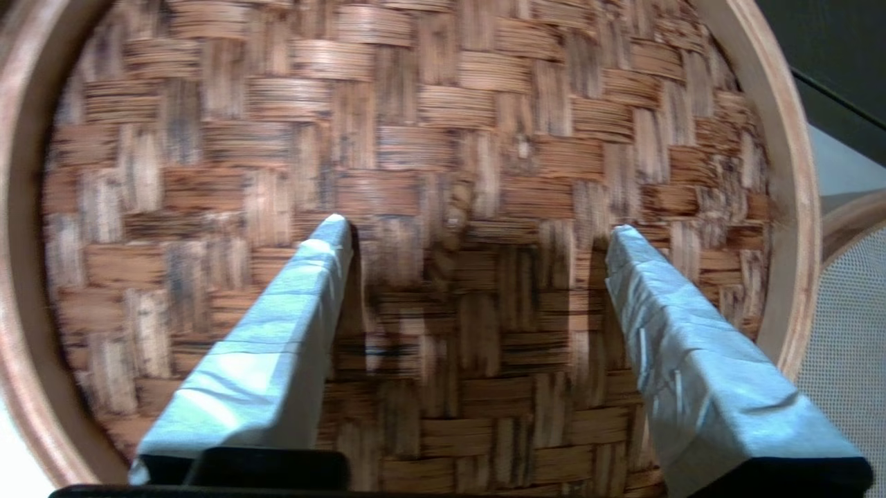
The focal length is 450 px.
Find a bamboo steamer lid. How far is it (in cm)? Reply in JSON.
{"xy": [259, 115], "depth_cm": 13.9}
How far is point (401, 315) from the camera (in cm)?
14.5
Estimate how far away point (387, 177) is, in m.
0.143
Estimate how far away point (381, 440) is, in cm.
14.7
